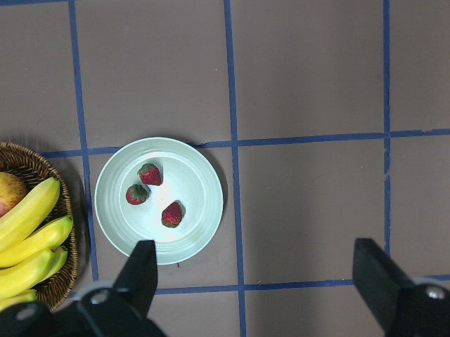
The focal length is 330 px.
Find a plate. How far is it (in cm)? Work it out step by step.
Location: (113, 210)
Edges: (97, 182), (221, 218)
Span in the image = √((221 - 97)² + (218 - 182)²) = 129 px
Real span ≈ 19.7 cm
Depth = focal length × real span / span in the image = 330 × 19.7 / 129 = 50.4 cm
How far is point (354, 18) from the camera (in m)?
0.494
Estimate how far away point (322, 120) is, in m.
0.510
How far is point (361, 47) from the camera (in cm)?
49.8
